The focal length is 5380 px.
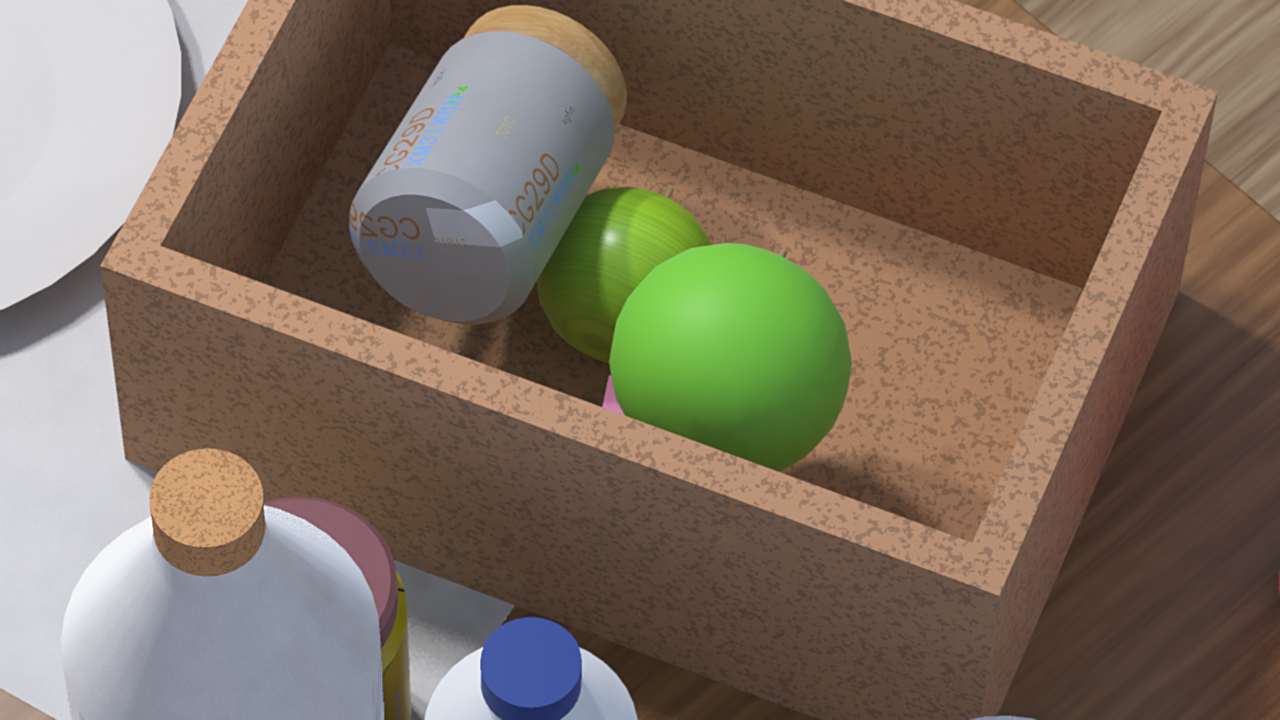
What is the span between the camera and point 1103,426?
1.743 metres

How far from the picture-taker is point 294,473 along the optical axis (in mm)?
1744

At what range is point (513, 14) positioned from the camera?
177.2 cm

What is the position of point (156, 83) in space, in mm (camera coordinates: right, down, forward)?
(-166, -95, 1843)

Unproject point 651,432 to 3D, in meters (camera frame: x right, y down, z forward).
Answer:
(0.004, 0.022, 1.653)

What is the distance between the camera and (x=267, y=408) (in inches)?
67.50

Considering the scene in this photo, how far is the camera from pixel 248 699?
1451 mm

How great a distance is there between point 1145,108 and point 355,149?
0.288 metres

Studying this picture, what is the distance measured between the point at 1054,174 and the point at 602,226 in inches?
5.92

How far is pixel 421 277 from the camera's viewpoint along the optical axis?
173.2 cm

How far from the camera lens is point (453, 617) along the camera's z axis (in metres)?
1.755

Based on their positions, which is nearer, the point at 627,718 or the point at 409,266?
the point at 627,718

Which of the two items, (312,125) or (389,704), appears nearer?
(389,704)

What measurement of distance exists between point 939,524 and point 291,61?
0.261 m

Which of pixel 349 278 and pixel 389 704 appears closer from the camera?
pixel 389 704

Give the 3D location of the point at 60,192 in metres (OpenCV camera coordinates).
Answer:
(-0.197, -0.057, 1.826)

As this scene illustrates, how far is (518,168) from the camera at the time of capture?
5.641ft

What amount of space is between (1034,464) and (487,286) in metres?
0.194

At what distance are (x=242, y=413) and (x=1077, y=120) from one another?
11.25 inches

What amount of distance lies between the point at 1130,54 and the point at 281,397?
3.971ft

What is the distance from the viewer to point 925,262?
1826mm
